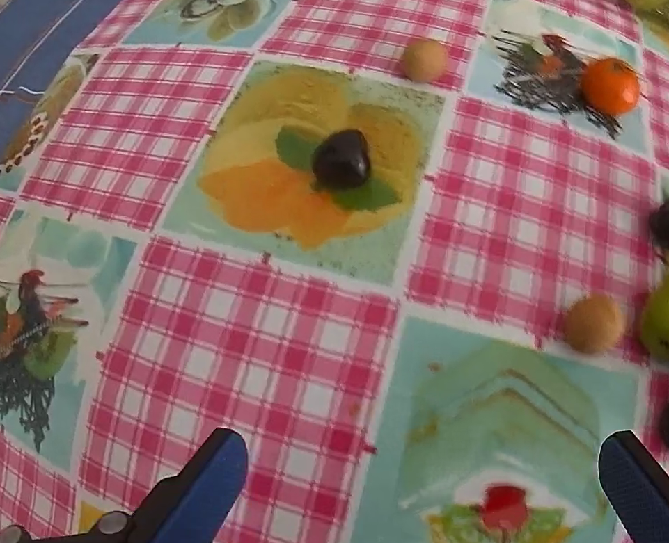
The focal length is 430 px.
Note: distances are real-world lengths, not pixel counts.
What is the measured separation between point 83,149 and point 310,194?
0.496ft

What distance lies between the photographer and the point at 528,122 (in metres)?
0.205

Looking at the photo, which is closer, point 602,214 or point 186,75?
point 602,214

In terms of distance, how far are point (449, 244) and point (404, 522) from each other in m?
0.119

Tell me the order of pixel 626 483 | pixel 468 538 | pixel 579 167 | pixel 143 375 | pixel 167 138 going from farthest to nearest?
pixel 167 138 → pixel 579 167 → pixel 143 375 → pixel 468 538 → pixel 626 483

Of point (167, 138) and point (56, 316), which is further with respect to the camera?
point (167, 138)

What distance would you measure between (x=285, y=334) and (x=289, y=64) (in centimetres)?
15.6

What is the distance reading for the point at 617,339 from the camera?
14.6 centimetres

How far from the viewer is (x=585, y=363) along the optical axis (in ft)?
0.520

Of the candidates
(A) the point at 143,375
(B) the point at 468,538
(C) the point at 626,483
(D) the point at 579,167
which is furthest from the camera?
(D) the point at 579,167

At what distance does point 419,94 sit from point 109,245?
17.8 centimetres

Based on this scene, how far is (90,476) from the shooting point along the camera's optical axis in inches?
6.15

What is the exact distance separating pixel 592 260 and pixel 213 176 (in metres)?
0.188

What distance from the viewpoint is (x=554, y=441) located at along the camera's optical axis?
0.485 feet

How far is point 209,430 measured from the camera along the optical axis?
160mm

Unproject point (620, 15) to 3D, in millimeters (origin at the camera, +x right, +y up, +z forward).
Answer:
(215, 218, 243)

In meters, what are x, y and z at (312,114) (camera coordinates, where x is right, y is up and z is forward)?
(-0.014, 0.082, 0.213)

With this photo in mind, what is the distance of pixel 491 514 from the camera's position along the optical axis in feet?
0.458

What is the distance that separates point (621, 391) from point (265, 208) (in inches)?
7.18

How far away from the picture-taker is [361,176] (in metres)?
0.184

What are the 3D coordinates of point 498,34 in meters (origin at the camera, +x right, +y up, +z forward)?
(0.097, 0.157, 0.233)

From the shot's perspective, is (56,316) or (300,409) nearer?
(300,409)

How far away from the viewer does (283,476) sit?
0.500 ft
